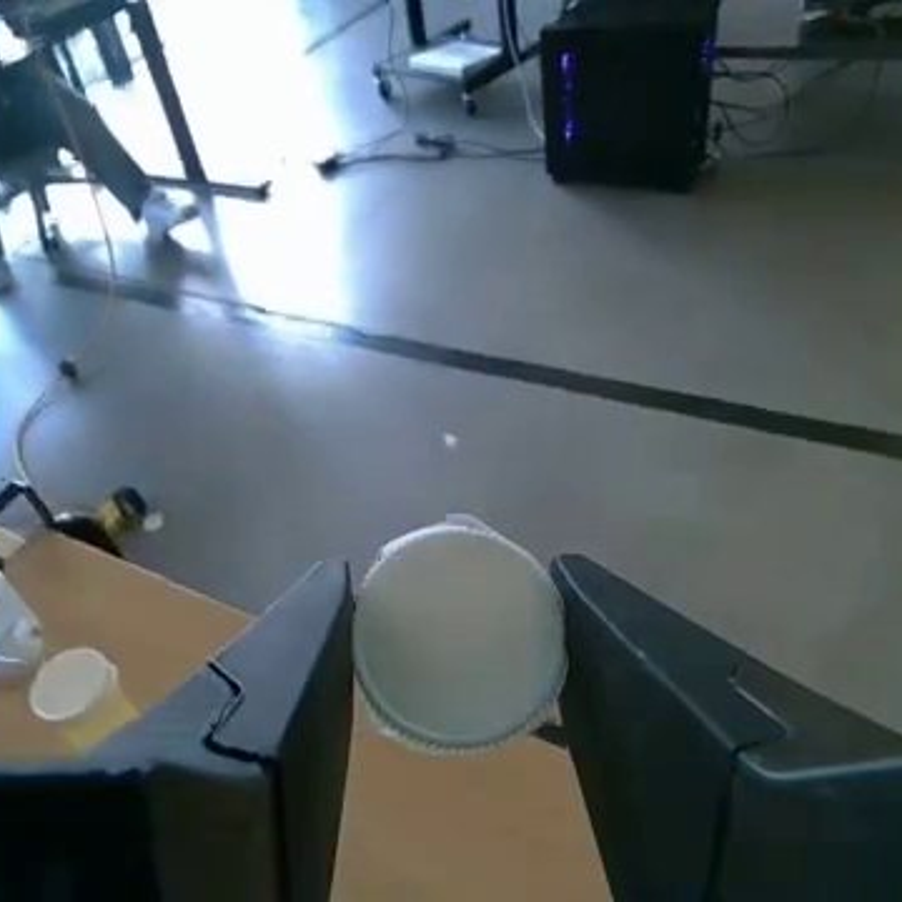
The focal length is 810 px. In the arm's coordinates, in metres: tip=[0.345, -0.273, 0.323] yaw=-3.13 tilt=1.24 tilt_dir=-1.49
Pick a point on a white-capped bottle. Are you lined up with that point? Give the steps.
White-capped bottle: at (459, 637)
Going straight down, the gripper lands at: (459, 590)
Offset right in the picture: about 0.000 m
Offset up in the picture: about -0.012 m
Picture right, in the arm's axes = (cos(yaw), sin(yaw)) = (cos(-3.13), sin(-3.13)) = (-1.000, -0.012)
Picture up, in the arm's axes = (-sin(yaw), cos(yaw)) = (0.012, -1.000)
Move = offset right * picture right + offset up * picture up = 0.000 * (-1.000, -0.012) + (-0.012) * (0.012, -1.000) = (0.000, 0.012) m
Goal = tip + move = (0.345, -0.273) + (0.000, 0.012) = (0.345, -0.261) m
Distance to move = sqrt(0.000^2 + 0.012^2) = 0.012 m
Lined up (within 0.02 m)? 0.012 < 0.02, so yes
